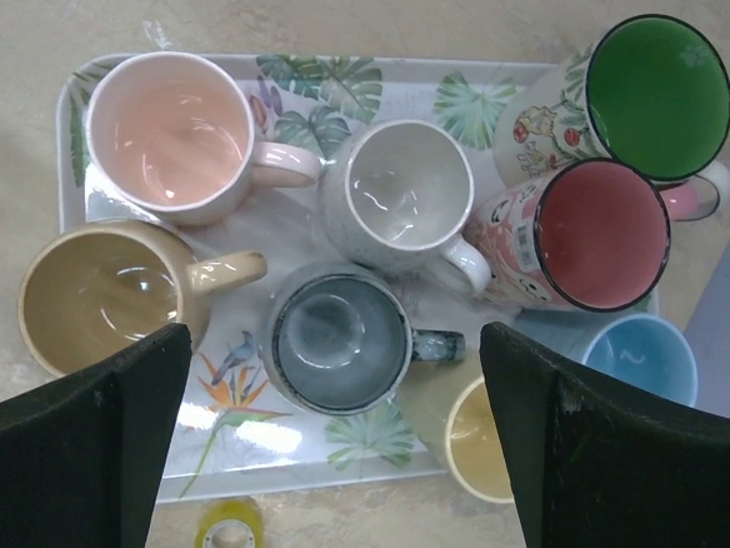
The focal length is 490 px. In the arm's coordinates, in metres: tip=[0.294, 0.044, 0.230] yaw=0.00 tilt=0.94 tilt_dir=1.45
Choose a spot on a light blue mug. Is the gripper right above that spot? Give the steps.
Light blue mug: pixel (339, 342)
Where the gripper would land: (290, 311)
Gap right in the image ~ 0.035 m
Gap up in the image ~ -0.023 m
Image right, in the arm's axes = (cos(yaw), sin(yaw)) = (cos(0.00), sin(0.00)) = (1.000, 0.000)
Image up, in the arm's axes = (-sin(yaw), cos(yaw)) = (0.000, 1.000)
Move = gap right * image right + gap up * image up = 0.035 * (1.000, 0.000) + (-0.023) * (0.000, 1.000) = (0.035, -0.023) m
New position = tip + move = (0.294, 0.044) + (0.035, -0.023) = (0.329, 0.021) m
Length of the move = sqrt(0.035**2 + (-0.023)**2) = 0.042 m
Lined up (within 0.02 m)? 0.042 >= 0.02, so no
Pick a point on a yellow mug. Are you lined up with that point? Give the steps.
Yellow mug: pixel (114, 279)
Where the gripper would land: (290, 311)
Gap right in the image ~ -0.117 m
Gap up in the image ~ 0.022 m
Image right, in the arm's axes = (cos(yaw), sin(yaw)) = (cos(0.00), sin(0.00)) = (1.000, 0.000)
Image up, in the arm's axes = (-sin(yaw), cos(yaw)) = (0.000, 1.000)
Move = gap right * image right + gap up * image up = -0.117 * (1.000, 0.000) + 0.022 * (0.000, 1.000) = (-0.117, 0.022) m
New position = tip + move = (0.294, 0.044) + (-0.117, 0.022) = (0.177, 0.066) m
Length of the move = sqrt((-0.117)**2 + 0.022**2) = 0.119 m
Lined up (within 0.02 m)? 0.119 >= 0.02, so no
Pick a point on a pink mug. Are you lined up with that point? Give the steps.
Pink mug: pixel (575, 238)
Where the gripper would land: (290, 311)
Gap right in the image ~ 0.198 m
Gap up in the image ~ 0.051 m
Image right, in the arm's axes = (cos(yaw), sin(yaw)) = (cos(0.00), sin(0.00)) = (1.000, 0.000)
Image up, in the arm's axes = (-sin(yaw), cos(yaw)) = (0.000, 1.000)
Move = gap right * image right + gap up * image up = 0.198 * (1.000, 0.000) + 0.051 * (0.000, 1.000) = (0.198, 0.051) m
New position = tip + move = (0.294, 0.044) + (0.198, 0.051) = (0.492, 0.095) m
Length of the move = sqrt(0.198**2 + 0.051**2) = 0.204 m
Lined up (within 0.02 m)? 0.204 >= 0.02, so no
